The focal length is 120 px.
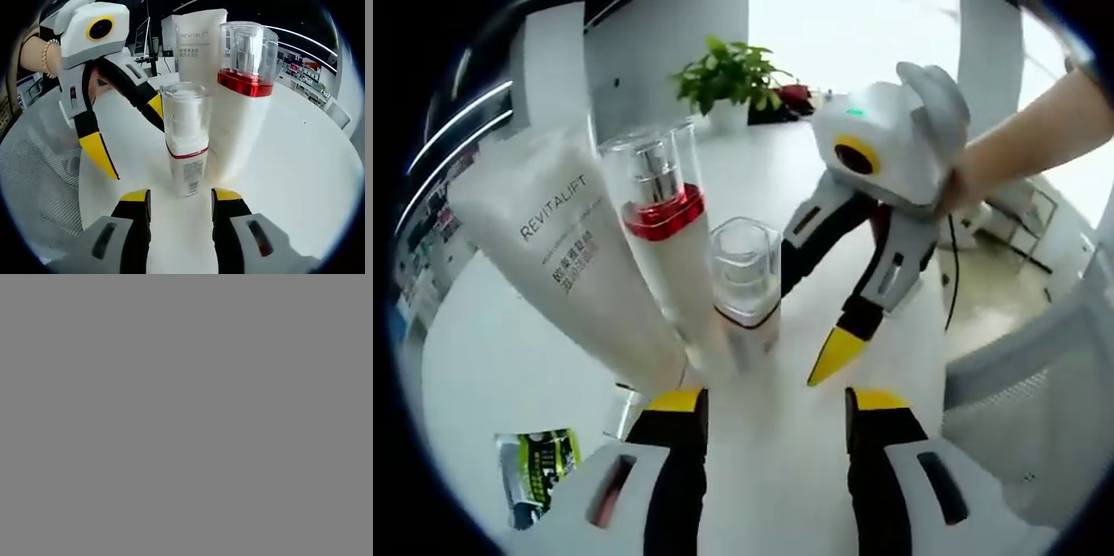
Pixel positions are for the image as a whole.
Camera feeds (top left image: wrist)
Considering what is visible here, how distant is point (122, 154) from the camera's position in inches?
7.44

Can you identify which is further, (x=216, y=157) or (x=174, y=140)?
(x=216, y=157)

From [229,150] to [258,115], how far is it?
4.0 centimetres

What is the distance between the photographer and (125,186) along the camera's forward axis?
0.143m

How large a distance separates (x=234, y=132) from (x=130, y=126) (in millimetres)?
226

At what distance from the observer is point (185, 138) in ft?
0.233

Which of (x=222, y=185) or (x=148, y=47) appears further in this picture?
(x=148, y=47)

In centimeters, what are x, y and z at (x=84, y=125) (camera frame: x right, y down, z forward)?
(-8.5, -1.0, 8.0)

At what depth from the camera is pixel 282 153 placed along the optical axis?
166 millimetres

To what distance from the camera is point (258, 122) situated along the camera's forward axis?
0.077m

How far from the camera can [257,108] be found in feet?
0.220

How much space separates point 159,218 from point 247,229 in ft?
0.333

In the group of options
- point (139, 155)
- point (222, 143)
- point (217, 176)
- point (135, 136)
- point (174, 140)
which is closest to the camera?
point (174, 140)

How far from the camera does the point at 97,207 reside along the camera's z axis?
0.113 m

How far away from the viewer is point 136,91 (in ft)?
0.383

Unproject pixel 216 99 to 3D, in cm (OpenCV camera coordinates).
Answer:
(2.8, -2.9, 8.9)

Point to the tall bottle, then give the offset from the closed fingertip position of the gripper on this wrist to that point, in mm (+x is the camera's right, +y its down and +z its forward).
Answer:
(242, 97), offset (27, -80, -62)

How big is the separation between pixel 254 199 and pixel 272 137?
15.1 cm

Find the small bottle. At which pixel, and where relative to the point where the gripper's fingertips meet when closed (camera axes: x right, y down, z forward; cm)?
(186, 138), offset (-0.8, -5.5, -5.7)
